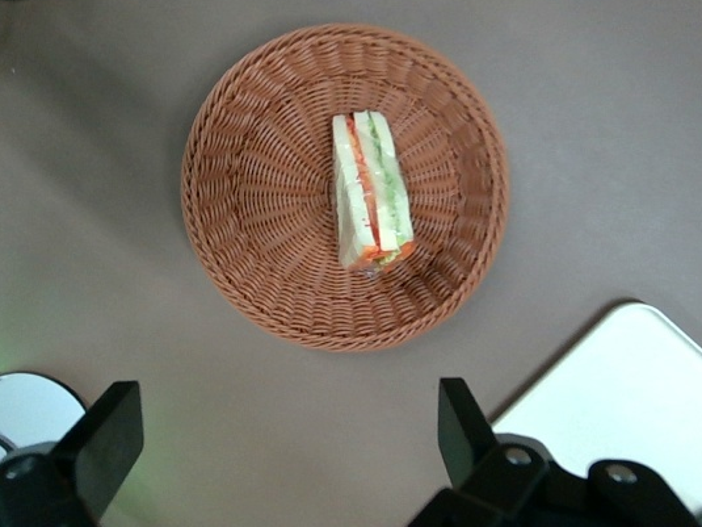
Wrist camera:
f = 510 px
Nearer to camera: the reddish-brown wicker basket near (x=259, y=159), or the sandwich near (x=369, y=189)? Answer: The sandwich is in front.
